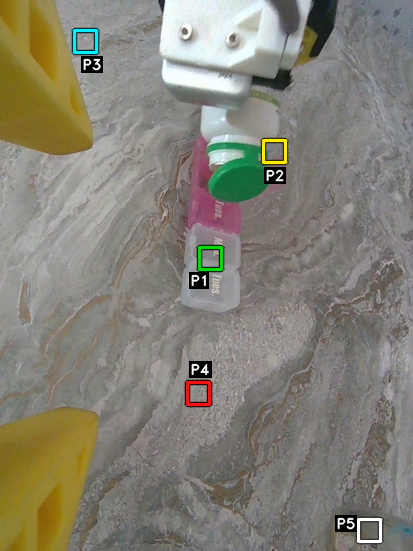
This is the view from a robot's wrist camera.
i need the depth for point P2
approximately 33.9 cm
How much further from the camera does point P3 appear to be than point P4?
approximately 4.5 cm
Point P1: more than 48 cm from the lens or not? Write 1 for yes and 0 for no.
0
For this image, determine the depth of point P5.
approximately 21.6 cm
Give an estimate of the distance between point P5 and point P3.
approximately 41.3 cm
